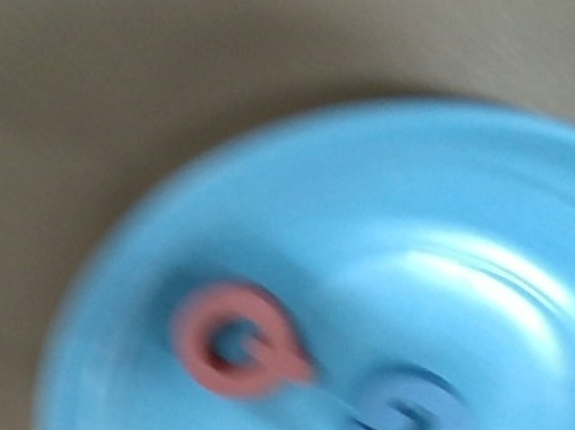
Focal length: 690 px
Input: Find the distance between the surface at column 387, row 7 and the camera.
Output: Roughly 17.9 cm from the viewpoint.
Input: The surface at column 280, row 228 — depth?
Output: It's roughly 18.2 cm from the lens.
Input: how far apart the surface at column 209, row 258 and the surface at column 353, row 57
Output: Straight line: 6.3 cm.
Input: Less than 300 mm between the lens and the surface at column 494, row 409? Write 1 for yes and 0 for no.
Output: 1
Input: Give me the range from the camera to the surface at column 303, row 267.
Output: Around 18.6 cm.
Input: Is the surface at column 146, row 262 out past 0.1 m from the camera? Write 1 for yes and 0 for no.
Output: 1
